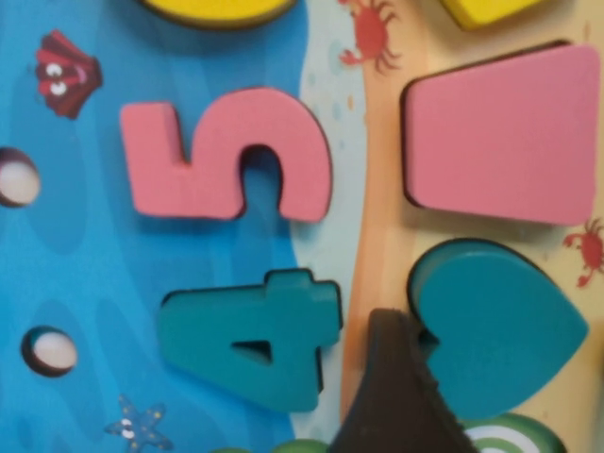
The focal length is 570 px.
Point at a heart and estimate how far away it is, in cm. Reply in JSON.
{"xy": [510, 322], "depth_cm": 11.5}
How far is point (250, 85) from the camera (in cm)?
10.9
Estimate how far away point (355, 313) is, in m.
0.121
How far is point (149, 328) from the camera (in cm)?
12.3
